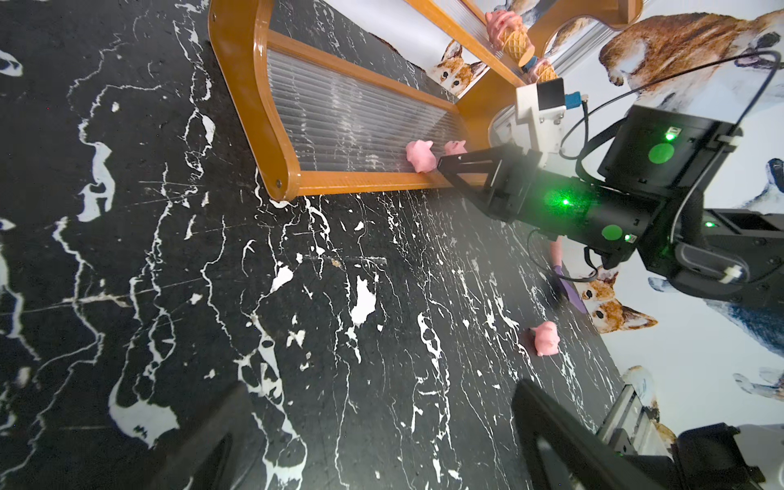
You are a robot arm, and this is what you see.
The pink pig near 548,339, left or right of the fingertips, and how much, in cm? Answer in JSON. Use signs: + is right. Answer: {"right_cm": 23.8}
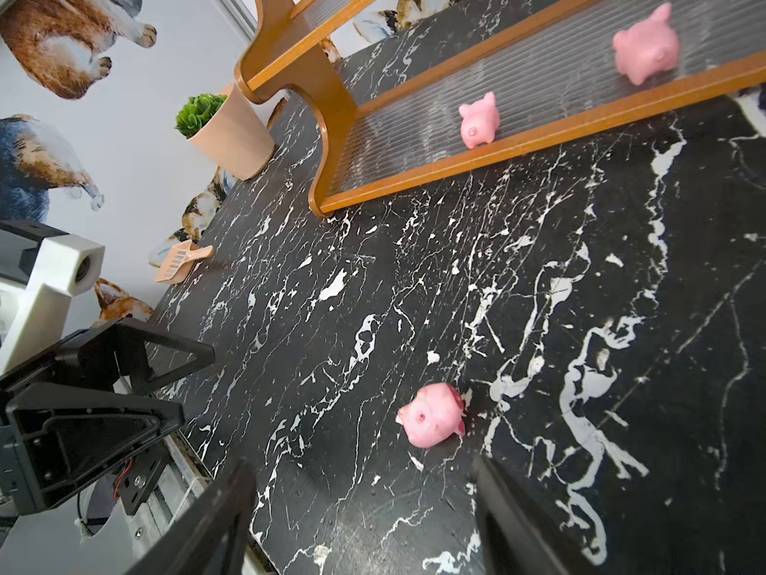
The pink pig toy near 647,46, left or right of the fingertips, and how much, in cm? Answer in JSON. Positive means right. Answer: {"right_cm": 19.1}
